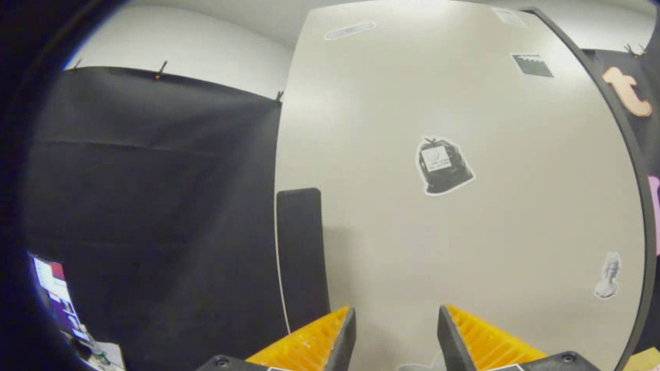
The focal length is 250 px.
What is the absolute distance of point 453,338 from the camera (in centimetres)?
8.6

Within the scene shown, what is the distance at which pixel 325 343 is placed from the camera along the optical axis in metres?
0.096

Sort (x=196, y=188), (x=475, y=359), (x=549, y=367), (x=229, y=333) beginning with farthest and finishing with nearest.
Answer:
(x=196, y=188)
(x=229, y=333)
(x=475, y=359)
(x=549, y=367)

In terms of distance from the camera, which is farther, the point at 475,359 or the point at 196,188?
the point at 196,188

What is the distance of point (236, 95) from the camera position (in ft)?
3.572

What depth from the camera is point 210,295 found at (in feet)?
2.792

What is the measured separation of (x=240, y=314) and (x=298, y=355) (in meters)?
0.913

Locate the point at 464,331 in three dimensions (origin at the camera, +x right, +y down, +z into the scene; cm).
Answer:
(6.3, 8.2, 8.9)

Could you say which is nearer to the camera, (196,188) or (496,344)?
(496,344)

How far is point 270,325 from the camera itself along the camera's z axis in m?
0.757

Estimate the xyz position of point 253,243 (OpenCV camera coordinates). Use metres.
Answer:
(-0.320, 0.254, 0.949)

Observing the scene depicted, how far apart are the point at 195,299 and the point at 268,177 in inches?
27.17

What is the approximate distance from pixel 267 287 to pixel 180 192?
70.0 centimetres

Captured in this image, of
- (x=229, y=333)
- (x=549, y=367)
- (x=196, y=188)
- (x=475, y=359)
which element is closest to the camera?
(x=549, y=367)

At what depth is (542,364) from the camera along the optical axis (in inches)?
1.52

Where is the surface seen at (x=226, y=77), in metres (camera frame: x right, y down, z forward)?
(-0.738, -0.821, 1.427)

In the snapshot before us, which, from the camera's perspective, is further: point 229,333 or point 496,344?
point 229,333

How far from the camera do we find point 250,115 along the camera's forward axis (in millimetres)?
1187

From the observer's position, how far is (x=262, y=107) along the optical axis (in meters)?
1.220

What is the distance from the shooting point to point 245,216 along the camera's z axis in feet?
3.344

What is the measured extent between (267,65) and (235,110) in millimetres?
852

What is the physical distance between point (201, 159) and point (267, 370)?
1.287 m

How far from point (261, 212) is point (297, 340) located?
3.155 ft
